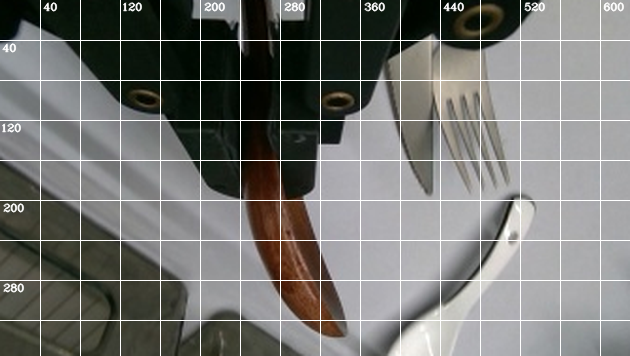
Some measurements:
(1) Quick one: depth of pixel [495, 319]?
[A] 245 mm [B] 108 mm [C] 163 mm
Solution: A
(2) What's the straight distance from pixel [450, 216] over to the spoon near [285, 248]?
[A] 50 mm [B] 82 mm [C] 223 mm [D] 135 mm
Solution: D
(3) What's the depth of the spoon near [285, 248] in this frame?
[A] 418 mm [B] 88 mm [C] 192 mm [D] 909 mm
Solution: B
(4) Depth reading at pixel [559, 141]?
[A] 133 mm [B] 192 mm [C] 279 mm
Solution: B
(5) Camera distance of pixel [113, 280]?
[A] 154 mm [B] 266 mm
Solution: A
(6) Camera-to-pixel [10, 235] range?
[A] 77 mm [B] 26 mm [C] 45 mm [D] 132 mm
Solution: D
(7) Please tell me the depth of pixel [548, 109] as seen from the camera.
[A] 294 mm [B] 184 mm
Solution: B
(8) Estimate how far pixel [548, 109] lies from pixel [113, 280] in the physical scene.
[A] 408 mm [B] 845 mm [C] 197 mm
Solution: C
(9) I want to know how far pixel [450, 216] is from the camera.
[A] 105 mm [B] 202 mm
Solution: B
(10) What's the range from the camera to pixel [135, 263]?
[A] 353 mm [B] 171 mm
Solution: B
